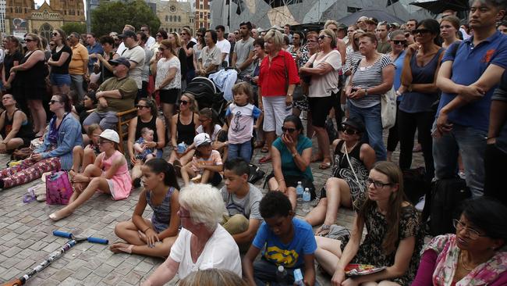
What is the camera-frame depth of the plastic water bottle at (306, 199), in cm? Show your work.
Edges: (308, 187), (304, 209)
Physical span across the view ≈ 28.2 cm
Span in the image = √((308 - 304)² + (209 - 187)²) = 22 px
Focal length ≈ 400 px
Distance from the camera = focal length × physical span / span in the image = 400 × 28.2 / 22 = 512.7 cm
